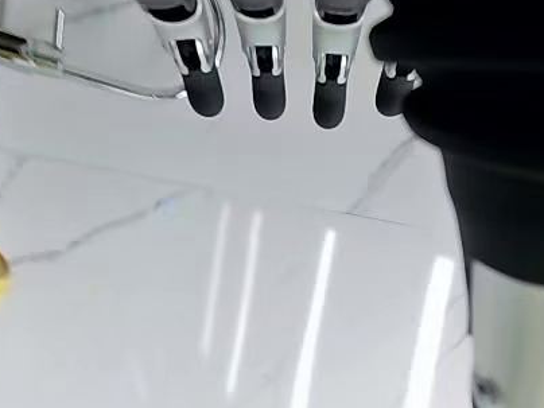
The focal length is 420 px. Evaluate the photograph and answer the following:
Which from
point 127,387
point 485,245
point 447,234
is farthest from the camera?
point 447,234

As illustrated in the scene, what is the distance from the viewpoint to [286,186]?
864mm

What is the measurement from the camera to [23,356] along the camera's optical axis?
0.742 meters

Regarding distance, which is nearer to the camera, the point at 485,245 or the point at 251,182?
the point at 485,245

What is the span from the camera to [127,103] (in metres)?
0.750

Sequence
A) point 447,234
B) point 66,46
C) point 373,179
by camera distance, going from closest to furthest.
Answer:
1. point 66,46
2. point 373,179
3. point 447,234

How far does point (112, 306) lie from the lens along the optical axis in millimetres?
781

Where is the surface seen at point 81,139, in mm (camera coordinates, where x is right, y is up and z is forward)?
(-304, 105, 734)

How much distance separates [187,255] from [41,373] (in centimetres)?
29.2

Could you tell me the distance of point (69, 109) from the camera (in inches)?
28.53

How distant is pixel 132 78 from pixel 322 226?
45.9 centimetres

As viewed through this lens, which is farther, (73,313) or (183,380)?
(183,380)

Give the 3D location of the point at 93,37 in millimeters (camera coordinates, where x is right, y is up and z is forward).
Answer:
(-282, 269, 723)

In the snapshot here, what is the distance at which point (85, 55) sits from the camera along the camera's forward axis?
0.723 meters

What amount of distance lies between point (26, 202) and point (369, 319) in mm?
722

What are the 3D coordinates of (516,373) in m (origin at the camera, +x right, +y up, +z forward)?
(0.040, -0.028, 0.065)

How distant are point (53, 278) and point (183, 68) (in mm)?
690

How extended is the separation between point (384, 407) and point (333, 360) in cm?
21.3

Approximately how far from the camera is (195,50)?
0.482ft

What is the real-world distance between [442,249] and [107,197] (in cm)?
78.2

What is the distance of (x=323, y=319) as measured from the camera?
0.937m

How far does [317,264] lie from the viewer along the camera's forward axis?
91.2 cm

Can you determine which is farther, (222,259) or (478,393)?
(222,259)
